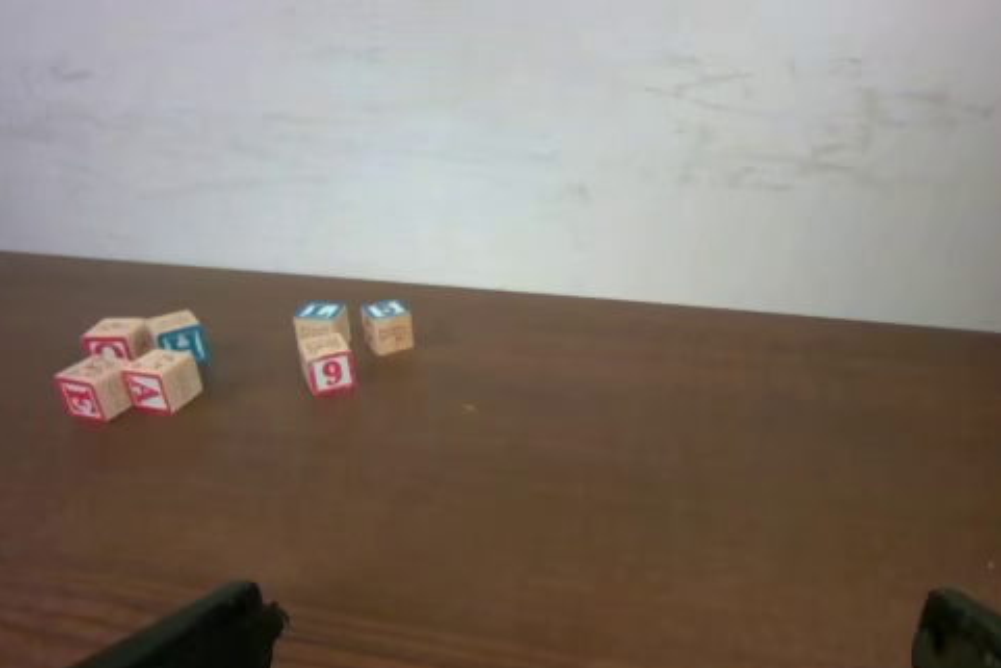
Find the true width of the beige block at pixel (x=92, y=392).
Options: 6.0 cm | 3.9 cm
3.9 cm
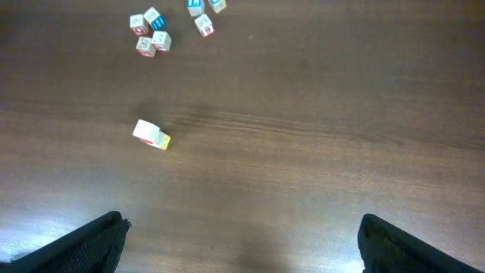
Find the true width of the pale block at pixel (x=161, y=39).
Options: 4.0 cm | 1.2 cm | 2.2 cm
4.0 cm
